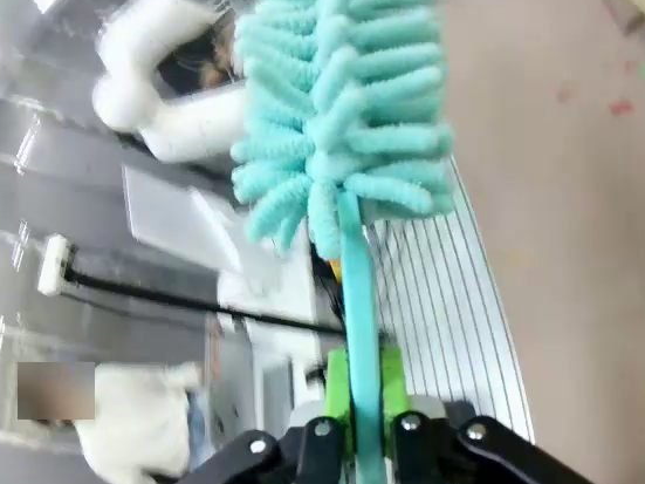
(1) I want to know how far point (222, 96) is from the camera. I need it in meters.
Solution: About 0.744 m.
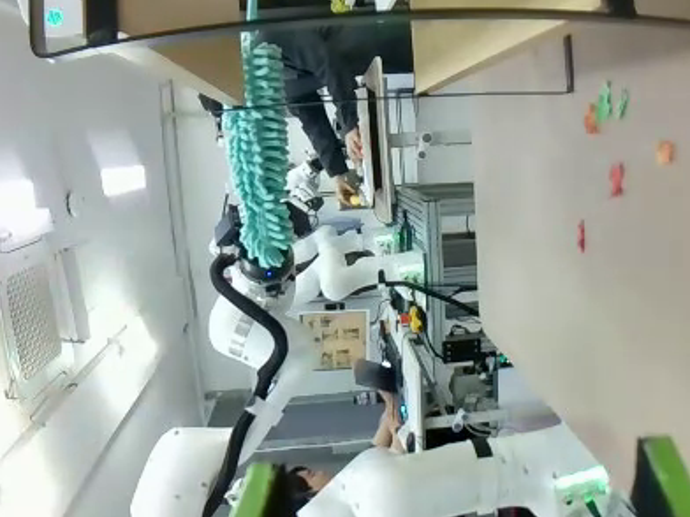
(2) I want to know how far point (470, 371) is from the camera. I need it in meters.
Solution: About 2.536 m.
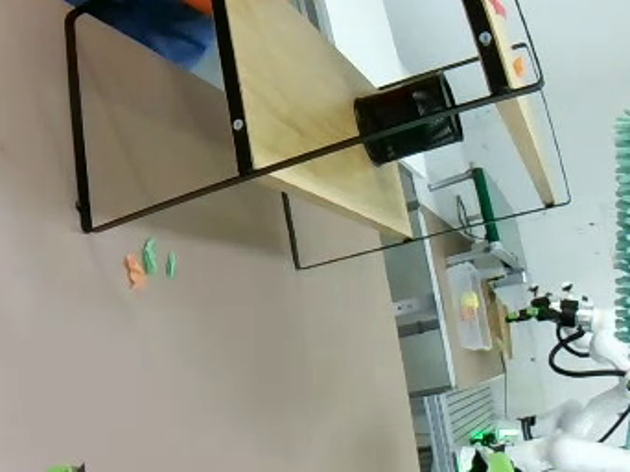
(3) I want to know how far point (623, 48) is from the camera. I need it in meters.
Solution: About 2.713 m.
